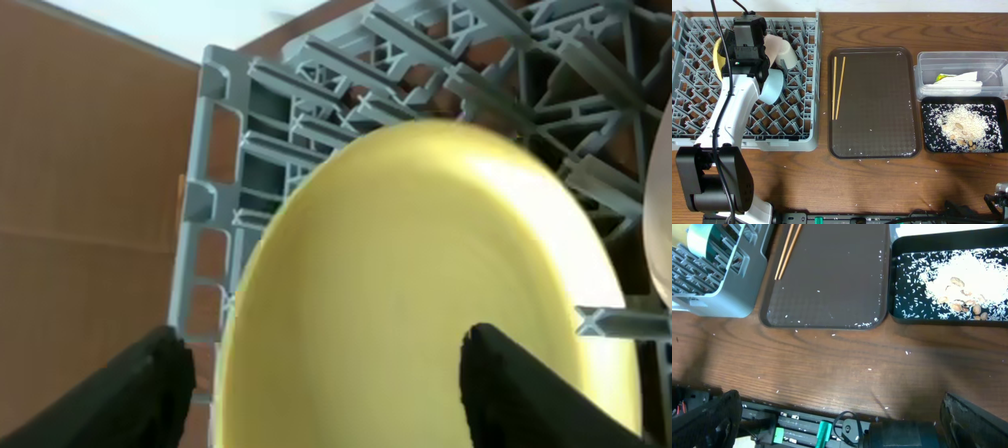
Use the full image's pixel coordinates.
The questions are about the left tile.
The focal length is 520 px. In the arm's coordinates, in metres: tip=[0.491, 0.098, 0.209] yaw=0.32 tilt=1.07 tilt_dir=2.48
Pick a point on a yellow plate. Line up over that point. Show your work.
Yellow plate: pixel (422, 250)
Spot straight below the gripper: (602, 362)
Offset right in the picture ≈ -0.037 m
Offset up in the picture ≈ 0.040 m
Picture right, in the arm's axes = (cos(yaw), sin(yaw)) = (cos(0.32), sin(0.32)) = (0.949, 0.315)
Picture up, in the arm's axes = (-sin(yaw), cos(yaw)) = (-0.315, 0.949)
Move = offset right * picture right + offset up * picture up = -0.037 * (0.949, 0.315) + 0.040 * (-0.315, 0.949) = (-0.048, 0.026) m
Target = tip + move = (0.491, 0.098) + (-0.048, 0.026) = (0.443, 0.124) m
Length of the move = sqrt((-0.048)^2 + 0.026^2) = 0.055 m
Lined up before moving (within 0.02 m)? 0.055 >= 0.02, so no
